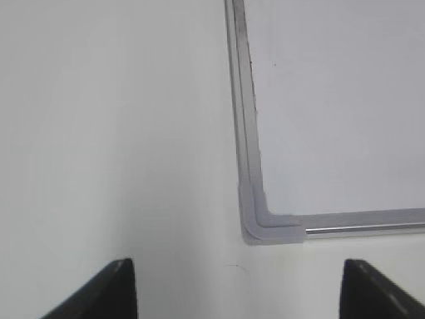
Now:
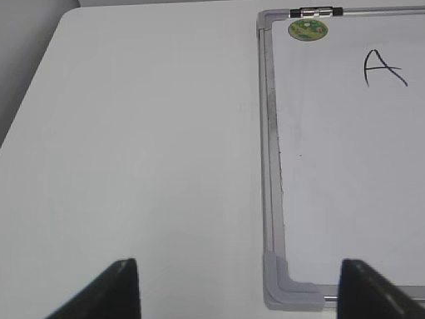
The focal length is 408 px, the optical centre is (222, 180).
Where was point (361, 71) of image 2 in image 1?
out of view
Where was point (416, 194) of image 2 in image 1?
[404, 104]
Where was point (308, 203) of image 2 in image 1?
[285, 123]
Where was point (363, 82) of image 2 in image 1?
out of view
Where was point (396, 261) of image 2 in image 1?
[381, 182]
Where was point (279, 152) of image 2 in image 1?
[251, 62]
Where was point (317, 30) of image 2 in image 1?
out of view
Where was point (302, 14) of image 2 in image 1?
out of view
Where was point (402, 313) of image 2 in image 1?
on the gripper
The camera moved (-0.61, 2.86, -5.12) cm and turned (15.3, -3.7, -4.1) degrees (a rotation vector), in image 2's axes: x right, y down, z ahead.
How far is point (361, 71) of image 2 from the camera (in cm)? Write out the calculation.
Same point in image 1: out of view, so can't triangulate
Depth ≈ 53.3 cm
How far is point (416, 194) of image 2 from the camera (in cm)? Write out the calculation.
Same point in image 1: (404, 104)
Lens distortion: small
Without the rotation = (404, 104) rotated by (-15.3, 3.7, 4.1) degrees = (436, 228)
Disparity in y = 228 − 194 = 34 px
Pixels from centre = 228 − 180 = 48 px
Depth = (focal length × move down − pixels from centre × move ahead) ÷ disparity = (408 × 2.86 − 48 × (-5.12)) ÷ 34 = (1166.88 − (-245.76)) ÷ 34 = 1412.64 ÷ 34 = 41.5 cm
